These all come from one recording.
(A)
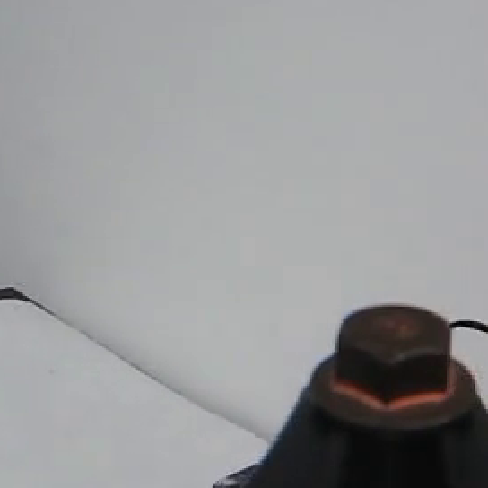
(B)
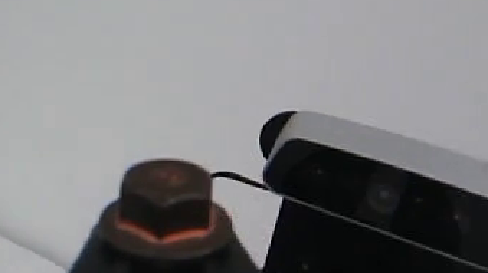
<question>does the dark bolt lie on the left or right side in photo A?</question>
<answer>Right.</answer>
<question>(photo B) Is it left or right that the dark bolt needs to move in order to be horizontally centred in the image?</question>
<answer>Right.</answer>
